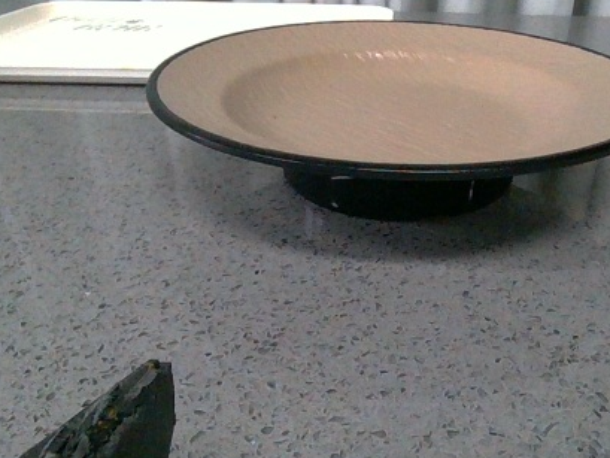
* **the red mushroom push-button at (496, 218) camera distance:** Red mushroom push-button not visible
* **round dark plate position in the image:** (406, 90)
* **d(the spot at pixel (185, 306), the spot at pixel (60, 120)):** 23.3 cm
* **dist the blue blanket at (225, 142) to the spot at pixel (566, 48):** Can't see any blue blanket
